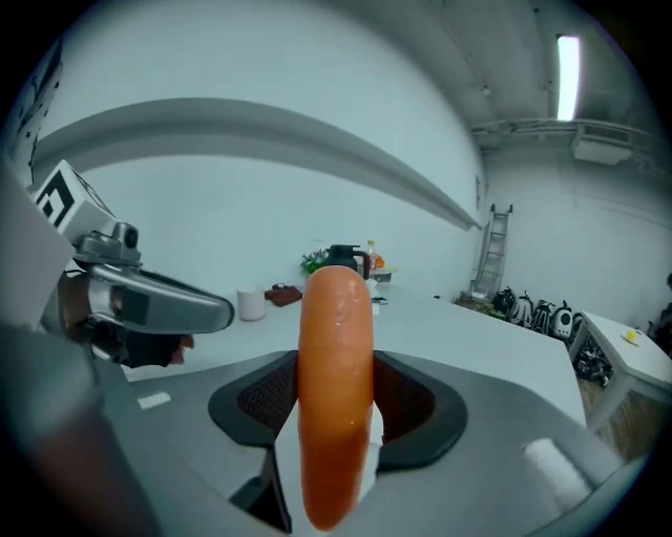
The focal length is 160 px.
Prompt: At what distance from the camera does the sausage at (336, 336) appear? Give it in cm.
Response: 8.9 centimetres.

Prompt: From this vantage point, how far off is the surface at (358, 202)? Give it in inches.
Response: 33.7 inches.

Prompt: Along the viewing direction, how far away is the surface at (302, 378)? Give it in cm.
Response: 8.6 centimetres.

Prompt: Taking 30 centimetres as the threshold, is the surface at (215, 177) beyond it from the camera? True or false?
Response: True.

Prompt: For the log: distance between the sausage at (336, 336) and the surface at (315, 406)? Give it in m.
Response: 0.047 metres.

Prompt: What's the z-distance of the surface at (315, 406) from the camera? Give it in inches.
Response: 3.1 inches.

